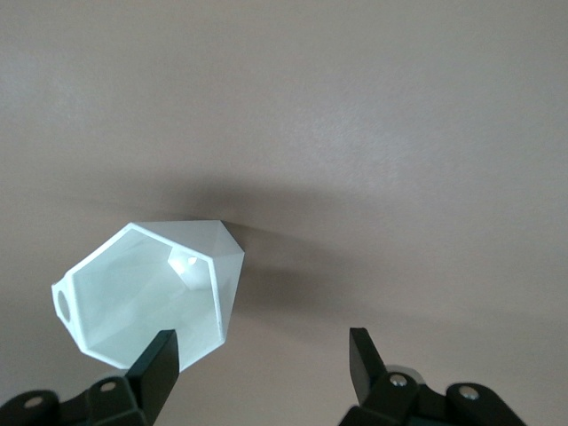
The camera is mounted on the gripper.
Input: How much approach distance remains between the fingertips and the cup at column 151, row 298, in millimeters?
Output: Roughly 72 millimeters ahead of the tips.
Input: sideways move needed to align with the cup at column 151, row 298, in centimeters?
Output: 8.1 centimeters to the left, approximately.
